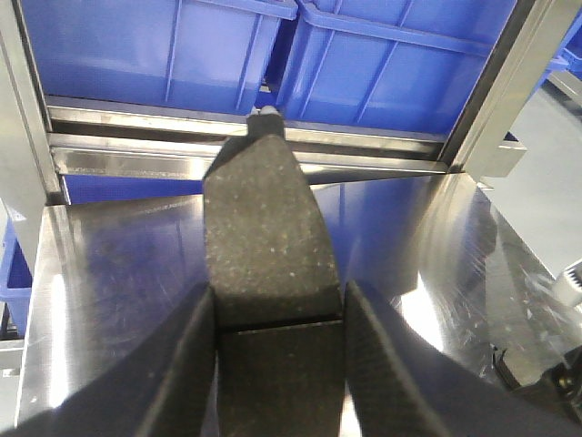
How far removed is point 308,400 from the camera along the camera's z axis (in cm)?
11.8

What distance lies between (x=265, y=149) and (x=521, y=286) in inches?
21.61

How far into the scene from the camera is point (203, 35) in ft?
1.90

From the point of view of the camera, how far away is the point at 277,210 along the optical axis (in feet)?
0.38

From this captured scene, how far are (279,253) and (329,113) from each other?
61.3 centimetres

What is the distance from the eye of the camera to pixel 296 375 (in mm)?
117

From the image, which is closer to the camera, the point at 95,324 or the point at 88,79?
the point at 95,324

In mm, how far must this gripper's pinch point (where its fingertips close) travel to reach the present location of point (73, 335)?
383

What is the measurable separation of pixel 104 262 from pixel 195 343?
45.0cm

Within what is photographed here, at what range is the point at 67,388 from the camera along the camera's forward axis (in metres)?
0.40

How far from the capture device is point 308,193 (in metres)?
0.12

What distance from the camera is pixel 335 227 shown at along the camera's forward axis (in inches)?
23.44

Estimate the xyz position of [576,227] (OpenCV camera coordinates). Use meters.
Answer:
(1.285, 0.124, 1.967)

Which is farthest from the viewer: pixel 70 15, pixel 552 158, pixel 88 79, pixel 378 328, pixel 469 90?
pixel 552 158

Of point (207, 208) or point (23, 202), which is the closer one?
point (207, 208)

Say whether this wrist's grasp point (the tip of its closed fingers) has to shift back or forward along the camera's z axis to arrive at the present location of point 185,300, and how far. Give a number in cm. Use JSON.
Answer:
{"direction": "back", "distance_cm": 2.1}

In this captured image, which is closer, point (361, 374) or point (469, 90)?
point (361, 374)

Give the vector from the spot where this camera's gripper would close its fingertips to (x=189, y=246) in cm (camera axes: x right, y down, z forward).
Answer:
(-10.8, 2.6, 41.2)

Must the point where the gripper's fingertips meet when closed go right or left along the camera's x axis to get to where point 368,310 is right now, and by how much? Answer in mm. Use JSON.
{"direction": "right", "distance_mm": 19}

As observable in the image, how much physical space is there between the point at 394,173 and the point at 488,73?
192 mm

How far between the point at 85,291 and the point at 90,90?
0.27 meters

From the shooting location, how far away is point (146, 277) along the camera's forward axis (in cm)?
49.2

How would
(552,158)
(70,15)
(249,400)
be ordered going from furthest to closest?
(552,158), (70,15), (249,400)

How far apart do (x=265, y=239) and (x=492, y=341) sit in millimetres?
469

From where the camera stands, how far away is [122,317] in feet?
1.49

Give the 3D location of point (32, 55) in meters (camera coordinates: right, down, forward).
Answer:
(-0.257, -0.148, 0.468)

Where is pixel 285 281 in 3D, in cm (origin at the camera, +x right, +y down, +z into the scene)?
(0.1, 2.1, 11.6)
